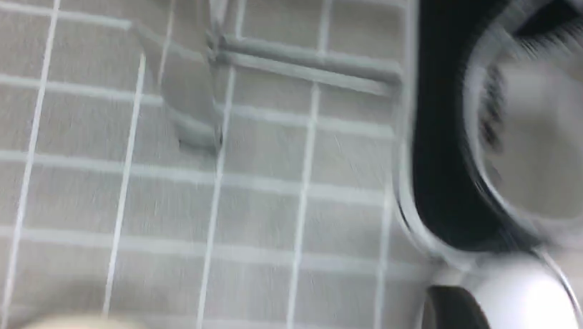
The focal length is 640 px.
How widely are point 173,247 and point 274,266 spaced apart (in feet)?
0.18

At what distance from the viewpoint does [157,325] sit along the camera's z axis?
0.33m

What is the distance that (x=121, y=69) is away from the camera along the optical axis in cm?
34.9

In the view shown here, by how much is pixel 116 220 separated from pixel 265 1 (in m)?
0.15

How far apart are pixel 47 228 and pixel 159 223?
5.6 cm

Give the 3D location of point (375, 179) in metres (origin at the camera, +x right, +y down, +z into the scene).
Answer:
(0.047, 0.008, 0.360)

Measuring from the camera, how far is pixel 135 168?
0.34 meters

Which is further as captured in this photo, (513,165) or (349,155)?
(349,155)

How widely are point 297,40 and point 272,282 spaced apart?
135 millimetres

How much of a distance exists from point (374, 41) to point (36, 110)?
188 millimetres

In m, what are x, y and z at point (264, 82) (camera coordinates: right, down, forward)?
(-0.015, -0.046, 0.359)

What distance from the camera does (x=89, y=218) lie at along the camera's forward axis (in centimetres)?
33.6

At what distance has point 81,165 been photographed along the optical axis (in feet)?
1.11

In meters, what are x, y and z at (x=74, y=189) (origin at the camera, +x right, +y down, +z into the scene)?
(-0.113, 0.013, 0.337)

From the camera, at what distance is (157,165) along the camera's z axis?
0.34 meters

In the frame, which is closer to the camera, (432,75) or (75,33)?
(432,75)

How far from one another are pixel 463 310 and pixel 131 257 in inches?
10.20

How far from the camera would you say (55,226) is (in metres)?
0.33

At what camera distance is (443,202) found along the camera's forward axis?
0.26m

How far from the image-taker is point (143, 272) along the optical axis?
335 millimetres

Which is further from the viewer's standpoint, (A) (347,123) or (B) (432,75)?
(A) (347,123)
